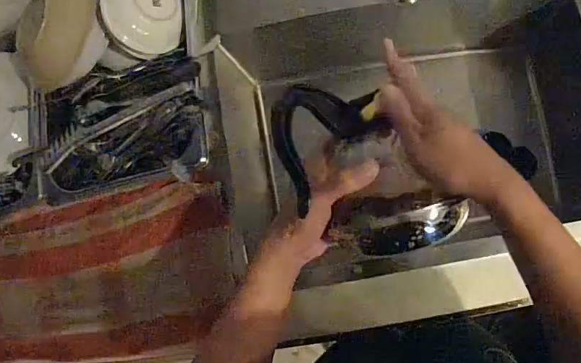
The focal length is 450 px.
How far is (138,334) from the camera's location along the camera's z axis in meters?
0.600

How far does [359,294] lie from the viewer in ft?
1.851

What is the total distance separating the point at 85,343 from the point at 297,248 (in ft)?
1.365

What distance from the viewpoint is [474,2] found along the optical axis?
747 mm

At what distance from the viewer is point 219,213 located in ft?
1.946

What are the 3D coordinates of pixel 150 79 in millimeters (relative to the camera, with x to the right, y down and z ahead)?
(-182, -136, 550)

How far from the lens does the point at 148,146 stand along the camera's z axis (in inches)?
21.47

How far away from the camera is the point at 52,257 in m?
0.618

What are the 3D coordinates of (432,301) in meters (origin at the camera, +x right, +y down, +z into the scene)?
(0.185, 0.155, 0.548)

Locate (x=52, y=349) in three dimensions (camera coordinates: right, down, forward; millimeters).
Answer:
(-396, 254, 615)

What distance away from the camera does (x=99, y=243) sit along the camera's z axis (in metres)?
0.607

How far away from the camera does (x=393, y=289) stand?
21.96 inches

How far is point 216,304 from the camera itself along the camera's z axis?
1.931 ft
